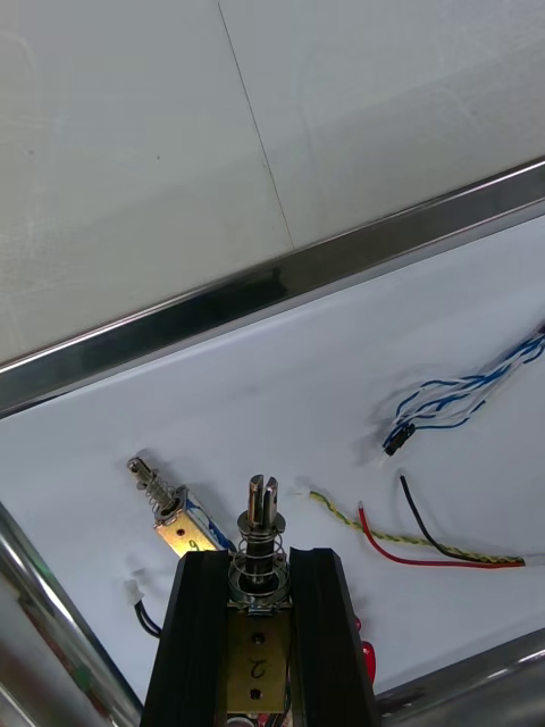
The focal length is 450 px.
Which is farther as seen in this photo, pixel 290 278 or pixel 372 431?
pixel 372 431

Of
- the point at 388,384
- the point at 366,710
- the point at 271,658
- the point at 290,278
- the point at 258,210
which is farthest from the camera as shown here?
the point at 388,384

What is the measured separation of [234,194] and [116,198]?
37 millimetres

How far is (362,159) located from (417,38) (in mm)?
39

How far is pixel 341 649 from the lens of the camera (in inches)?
2.97

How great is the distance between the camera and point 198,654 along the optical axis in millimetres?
74

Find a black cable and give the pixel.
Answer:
(422, 531)

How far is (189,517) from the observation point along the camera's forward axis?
0.525 feet

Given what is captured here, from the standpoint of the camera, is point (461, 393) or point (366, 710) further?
point (461, 393)

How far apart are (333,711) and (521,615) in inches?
8.64

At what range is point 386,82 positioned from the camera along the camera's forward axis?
141mm

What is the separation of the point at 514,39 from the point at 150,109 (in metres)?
0.12

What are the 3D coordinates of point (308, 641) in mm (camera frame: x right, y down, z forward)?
(8, 50, 77)

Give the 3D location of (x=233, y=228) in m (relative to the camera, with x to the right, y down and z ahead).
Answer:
(-0.009, -0.041, 0.148)

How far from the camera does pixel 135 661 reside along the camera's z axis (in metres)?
0.20

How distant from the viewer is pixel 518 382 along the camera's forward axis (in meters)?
0.18

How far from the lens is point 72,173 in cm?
13.6

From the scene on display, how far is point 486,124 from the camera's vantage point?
15.0 centimetres
